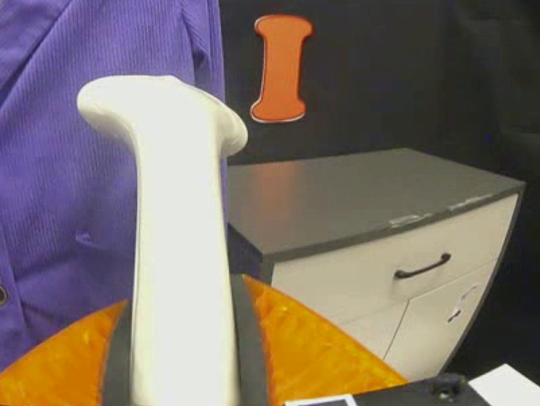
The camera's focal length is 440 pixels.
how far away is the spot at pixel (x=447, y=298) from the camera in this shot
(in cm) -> 73.9 cm.
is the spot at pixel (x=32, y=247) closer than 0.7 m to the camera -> Yes.
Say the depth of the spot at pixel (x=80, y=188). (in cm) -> 33.6 cm.
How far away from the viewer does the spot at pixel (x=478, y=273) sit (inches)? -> 30.2 in.
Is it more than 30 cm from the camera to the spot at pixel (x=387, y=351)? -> Yes.
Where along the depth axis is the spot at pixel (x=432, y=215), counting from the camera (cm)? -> 59.5 cm.
